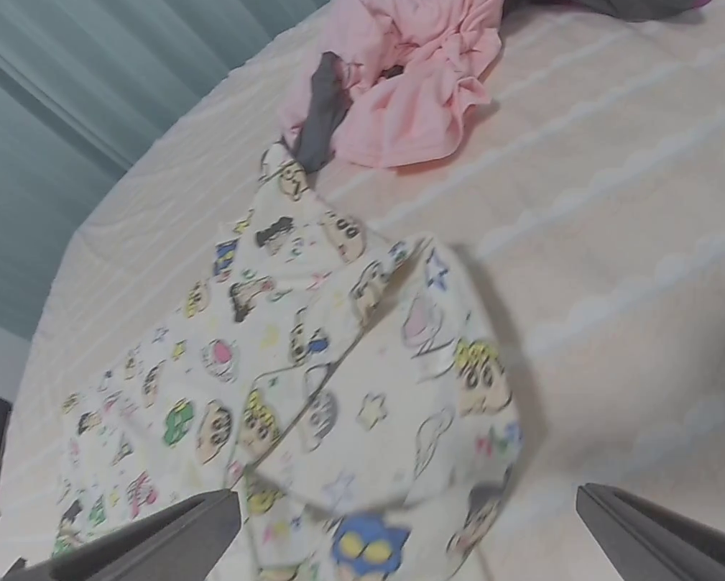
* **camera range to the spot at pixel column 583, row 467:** 5.8 inches
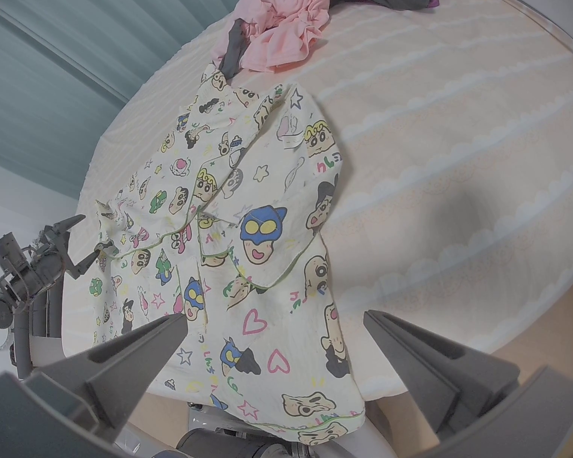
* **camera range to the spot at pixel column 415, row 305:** 5.2 inches
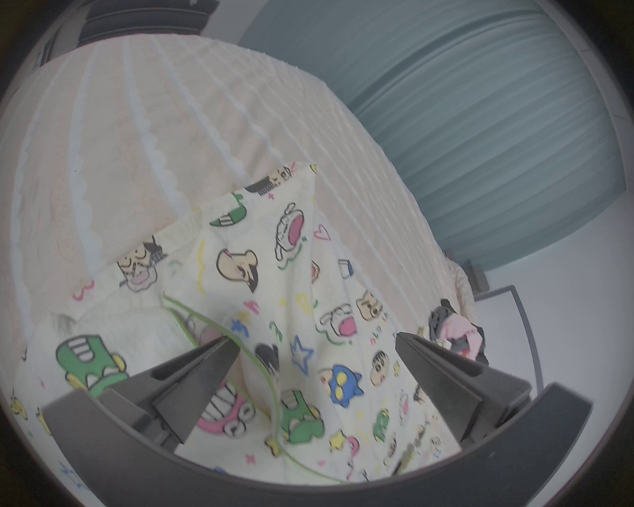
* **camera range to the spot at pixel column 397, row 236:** 17.0 inches
